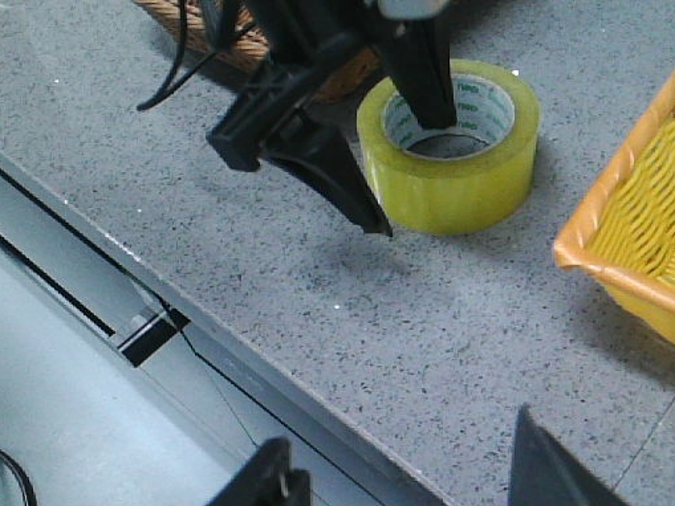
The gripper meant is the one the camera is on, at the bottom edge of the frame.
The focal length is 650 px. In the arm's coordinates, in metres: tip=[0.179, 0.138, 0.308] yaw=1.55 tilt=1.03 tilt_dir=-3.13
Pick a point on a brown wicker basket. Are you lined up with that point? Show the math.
Brown wicker basket: at (247, 56)
Spot straight below the gripper: below the picture
Error right in the picture ≈ -0.107 m
Error up in the picture ≈ 0.359 m
Picture right, in the arm's axes = (cos(yaw), sin(yaw)) = (cos(1.55), sin(1.55)) = (0.021, 1.000)
Picture up, in the arm's axes = (-sin(yaw), cos(yaw)) = (-1.000, 0.021)
Move = error right × picture right + error up × picture up = -0.107 × (0.021, 1.000) + 0.359 × (-1.000, 0.021) = (-0.361, -0.099) m
Target = tip + move = (0.179, 0.138) + (-0.361, -0.099) = (-0.182, 0.039) m
Distance to move = √((-0.361)² + (-0.099)²) = 0.374 m
Lined up (within 0.02 m)? 0.374 ≥ 0.02, so no
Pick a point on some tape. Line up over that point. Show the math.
Tape: at (459, 195)
Spot straight below the gripper: below the picture
Error right in the picture ≈ 0.026 m
Error up in the picture ≈ 0.239 m
Picture right, in the arm's axes = (cos(yaw), sin(yaw)) = (cos(1.55), sin(1.55)) = (0.021, 1.000)
Picture up, in the arm's axes = (-sin(yaw), cos(yaw)) = (-1.000, 0.021)
Move = error right × picture right + error up × picture up = 0.026 × (0.021, 1.000) + 0.239 × (-1.000, 0.021) = (-0.238, 0.031) m
Target = tip + move = (0.179, 0.138) + (-0.238, 0.031) = (-0.059, 0.169) m
Distance to move = √((-0.238)² + 0.031²) = 0.240 m
Already lined up (within 0.02 m)? 0.240 ≥ 0.02, so no
